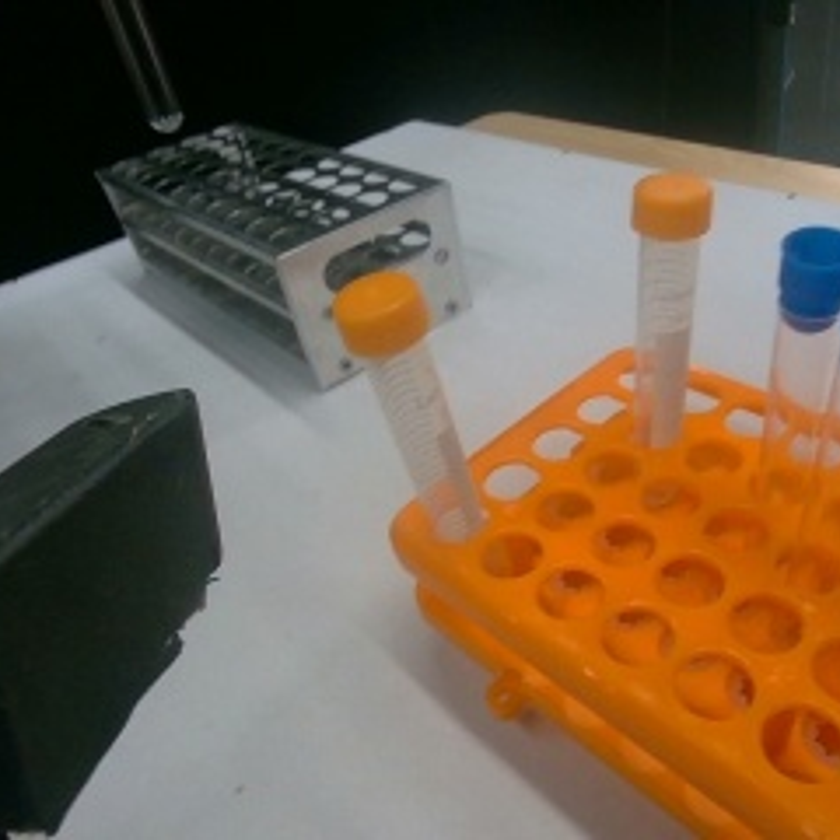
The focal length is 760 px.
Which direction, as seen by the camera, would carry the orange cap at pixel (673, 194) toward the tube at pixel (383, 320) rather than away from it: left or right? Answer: left
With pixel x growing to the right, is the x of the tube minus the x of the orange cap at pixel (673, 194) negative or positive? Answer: negative
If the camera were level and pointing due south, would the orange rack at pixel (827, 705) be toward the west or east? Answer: west
